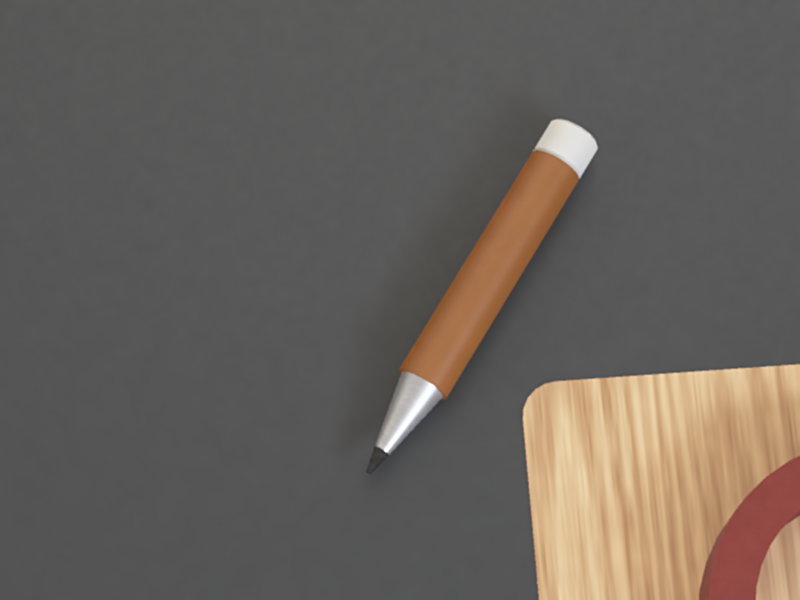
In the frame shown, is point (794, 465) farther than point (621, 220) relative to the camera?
No

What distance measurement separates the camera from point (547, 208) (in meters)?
0.72

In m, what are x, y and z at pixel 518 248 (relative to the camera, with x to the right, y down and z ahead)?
(0.037, -0.016, 0.715)

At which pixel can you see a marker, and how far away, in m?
[485, 280], 0.711 m

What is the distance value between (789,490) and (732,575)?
0.104ft

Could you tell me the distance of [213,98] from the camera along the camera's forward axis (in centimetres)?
74.6

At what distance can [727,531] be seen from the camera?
682 millimetres

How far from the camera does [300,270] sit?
0.73 metres

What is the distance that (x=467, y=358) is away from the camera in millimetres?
710

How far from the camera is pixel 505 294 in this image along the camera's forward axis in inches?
28.16

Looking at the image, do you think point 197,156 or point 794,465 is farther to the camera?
point 197,156

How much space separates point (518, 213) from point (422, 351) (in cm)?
5.4

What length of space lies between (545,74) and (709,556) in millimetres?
168

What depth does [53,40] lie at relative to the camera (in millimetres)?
751

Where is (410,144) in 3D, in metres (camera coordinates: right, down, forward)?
(0.003, -0.051, 0.742)

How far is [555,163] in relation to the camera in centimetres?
72.2

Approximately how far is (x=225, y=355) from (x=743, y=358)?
165mm
